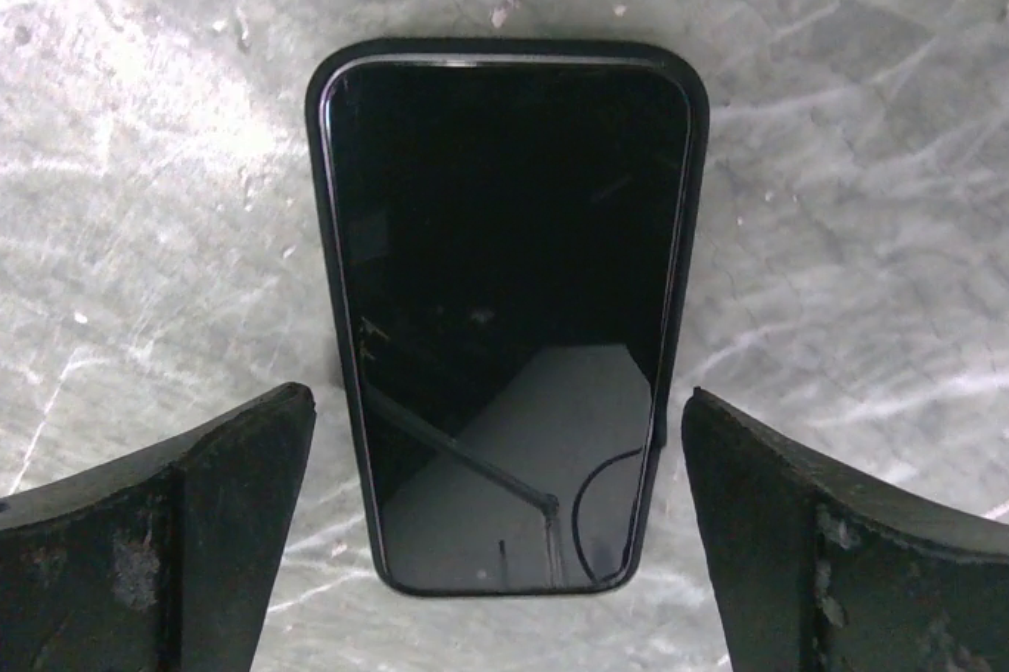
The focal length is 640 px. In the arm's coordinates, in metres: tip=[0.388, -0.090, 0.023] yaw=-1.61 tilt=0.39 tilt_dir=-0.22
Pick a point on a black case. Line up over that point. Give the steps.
Black case: pixel (521, 52)
Spot straight below the gripper: (495, 393)
Gap right in the image ≈ 0.005 m
Gap up in the image ≈ 0.075 m
Image right, in the arm's axes = (cos(yaw), sin(yaw)) = (cos(-1.61), sin(-1.61)) = (-0.039, -0.999)
Image up, in the arm's axes = (-sin(yaw), cos(yaw)) = (0.999, -0.039)
Move = gap right × image right + gap up × image up = 0.005 × (-0.039, -0.999) + 0.075 × (0.999, -0.039) = (0.075, -0.008) m
New position = tip + move = (0.388, -0.090) + (0.075, -0.008) = (0.463, -0.098) m
Distance to move = √(0.075² + (-0.008)²) = 0.075 m
Lined up before moving (within 0.02 m)? 0.075 ≥ 0.02, so no
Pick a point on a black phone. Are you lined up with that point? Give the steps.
Black phone: pixel (508, 152)
Spot straight below the gripper: (495, 393)
Gap right in the image ≈ 0.003 m
Gap up in the image ≈ 0.057 m
Image right, in the arm's axes = (cos(yaw), sin(yaw)) = (cos(-1.61), sin(-1.61)) = (-0.039, -0.999)
Image up, in the arm's axes = (-sin(yaw), cos(yaw)) = (0.999, -0.039)
Move = gap right × image right + gap up × image up = 0.003 × (-0.039, -0.999) + 0.057 × (0.999, -0.039) = (0.057, -0.005) m
New position = tip + move = (0.388, -0.090) + (0.057, -0.005) = (0.445, -0.095) m
Distance to move = √(0.057² + (-0.005)²) = 0.057 m
Lined up (within 0.02 m)? 0.057 ≥ 0.02, so no
